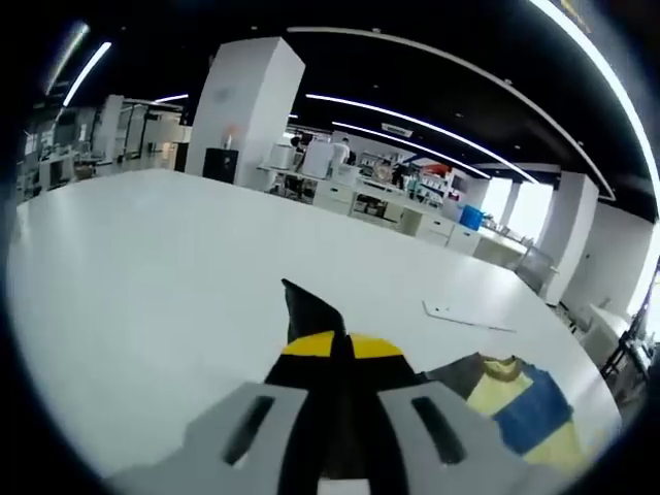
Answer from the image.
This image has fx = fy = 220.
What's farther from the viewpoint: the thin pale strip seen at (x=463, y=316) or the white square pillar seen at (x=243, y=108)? white square pillar
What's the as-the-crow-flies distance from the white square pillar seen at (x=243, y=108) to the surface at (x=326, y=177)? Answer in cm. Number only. 133.7
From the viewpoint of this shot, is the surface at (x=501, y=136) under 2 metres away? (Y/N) N
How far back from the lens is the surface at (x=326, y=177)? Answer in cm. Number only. 237.3
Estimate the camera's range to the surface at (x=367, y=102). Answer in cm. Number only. 417.4
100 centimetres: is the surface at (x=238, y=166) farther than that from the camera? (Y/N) Y
